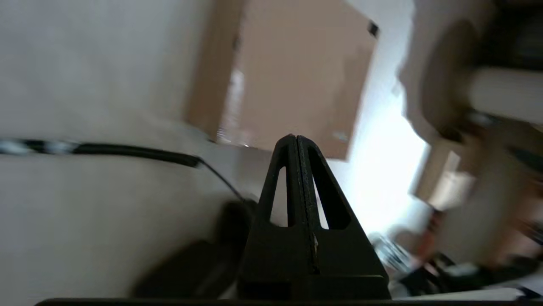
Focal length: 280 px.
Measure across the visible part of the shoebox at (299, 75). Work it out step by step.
Real size ≈ 35.9 cm
Edge pixels: (201, 54), (362, 90)
Size in the image = sqrt((362 - 201)^2 + (90 - 54)^2) = 165 px
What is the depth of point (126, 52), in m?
0.474
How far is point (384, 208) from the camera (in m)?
1.111
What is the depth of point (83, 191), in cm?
51.0
